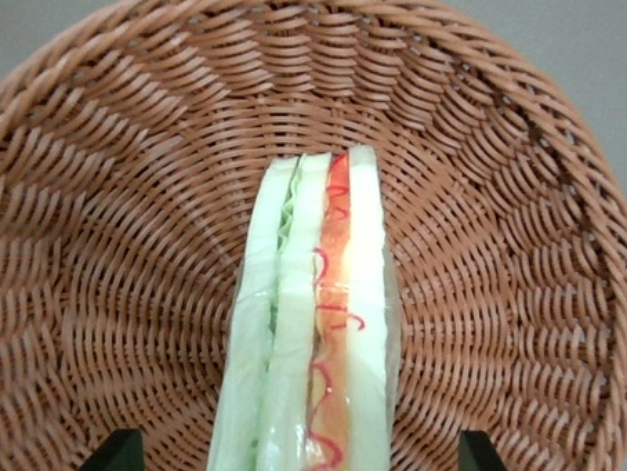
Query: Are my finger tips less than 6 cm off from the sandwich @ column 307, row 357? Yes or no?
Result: Yes.
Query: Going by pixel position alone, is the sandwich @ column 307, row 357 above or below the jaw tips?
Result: Above.
